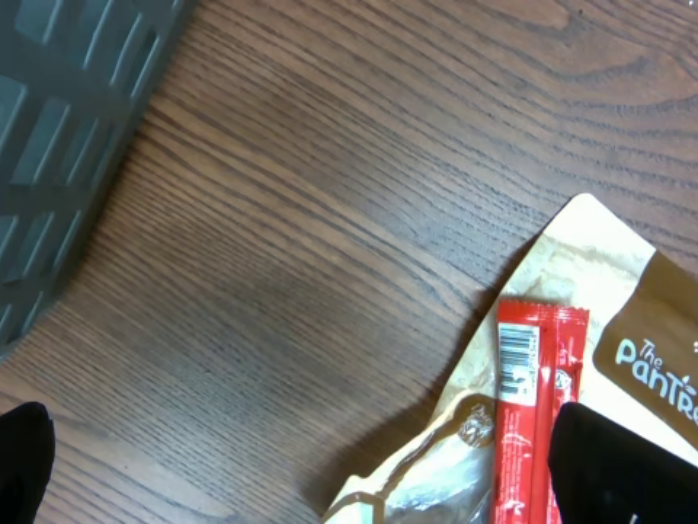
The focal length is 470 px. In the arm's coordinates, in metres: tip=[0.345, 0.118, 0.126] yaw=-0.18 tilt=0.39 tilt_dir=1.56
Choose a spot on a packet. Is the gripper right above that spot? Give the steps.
Packet: at (668, 377)
Spot straight below the gripper: (311, 315)
Gap right in the image ~ 0.151 m
Gap up in the image ~ -0.018 m
Image right, in the arm's axes = (cos(yaw), sin(yaw)) = (cos(-0.18), sin(-0.18)) = (0.984, -0.179)
Image up, in the arm's axes = (-sin(yaw), cos(yaw)) = (0.179, 0.984)
Move = gap right * image right + gap up * image up = 0.151 * (0.984, -0.179) + (-0.018) * (0.179, 0.984) = (0.145, -0.045) m
New position = tip + move = (0.345, 0.118) + (0.145, -0.045) = (0.490, 0.073) m
Length of the move = sqrt(0.145**2 + (-0.045)**2) = 0.152 m
Lined up (within 0.02 m)? 0.152 >= 0.02, so no
